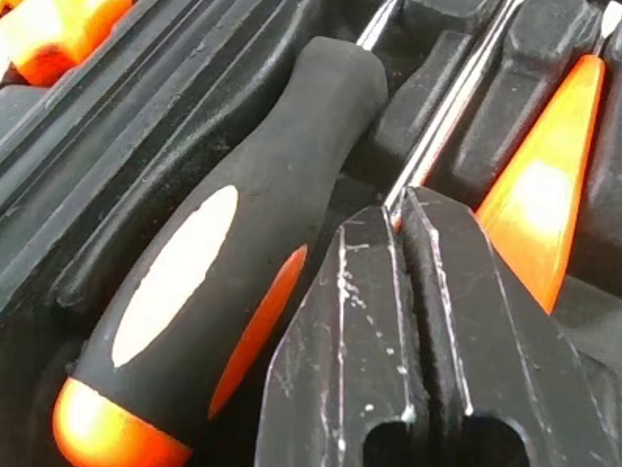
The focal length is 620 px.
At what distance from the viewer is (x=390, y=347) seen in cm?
6.2

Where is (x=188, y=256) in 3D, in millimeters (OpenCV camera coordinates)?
(-18, 3, 91)

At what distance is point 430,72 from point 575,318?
2.05 inches

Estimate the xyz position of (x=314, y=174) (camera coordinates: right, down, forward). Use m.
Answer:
(0.001, -0.010, 0.100)

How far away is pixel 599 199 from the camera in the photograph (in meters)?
0.100

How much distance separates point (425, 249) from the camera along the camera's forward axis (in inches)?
3.02

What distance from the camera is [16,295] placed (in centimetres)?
8.8

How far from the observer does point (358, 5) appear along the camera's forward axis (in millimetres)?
126

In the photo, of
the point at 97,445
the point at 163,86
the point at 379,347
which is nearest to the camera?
the point at 379,347

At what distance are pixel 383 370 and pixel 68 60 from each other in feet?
0.295

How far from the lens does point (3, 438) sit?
0.085 meters

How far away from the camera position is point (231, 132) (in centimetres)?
11.0

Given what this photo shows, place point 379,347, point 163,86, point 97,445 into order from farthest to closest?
point 163,86, point 97,445, point 379,347

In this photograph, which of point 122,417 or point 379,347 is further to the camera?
point 122,417

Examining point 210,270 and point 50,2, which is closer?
point 210,270

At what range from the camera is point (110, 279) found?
3.84 inches

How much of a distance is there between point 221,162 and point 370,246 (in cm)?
3.6

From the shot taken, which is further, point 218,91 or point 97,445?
point 218,91

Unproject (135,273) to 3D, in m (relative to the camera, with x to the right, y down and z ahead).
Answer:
(-0.026, 0.006, 0.093)

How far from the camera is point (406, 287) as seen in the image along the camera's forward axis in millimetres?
72

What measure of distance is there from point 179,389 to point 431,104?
0.066 metres

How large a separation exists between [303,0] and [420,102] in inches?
1.26
